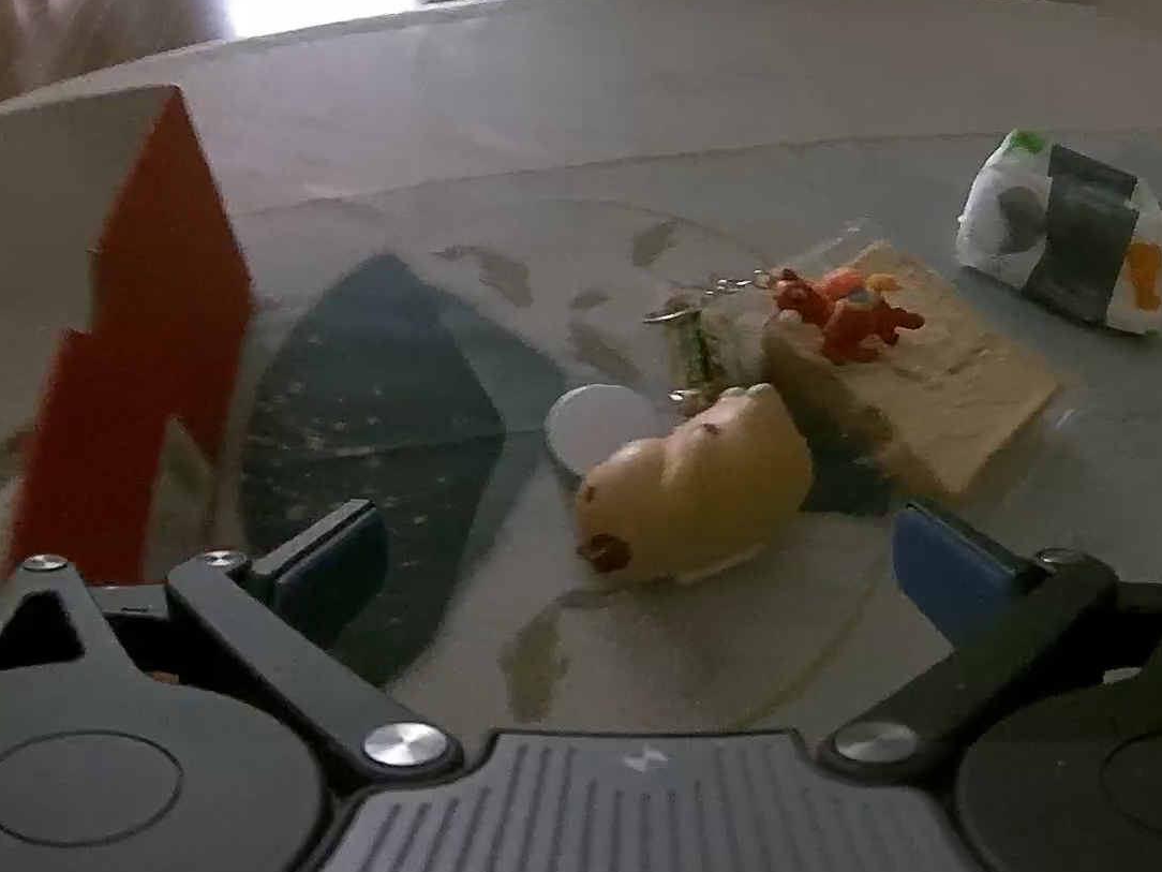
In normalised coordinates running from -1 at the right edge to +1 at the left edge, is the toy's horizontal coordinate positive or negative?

negative

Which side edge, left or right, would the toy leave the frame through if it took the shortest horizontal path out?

right

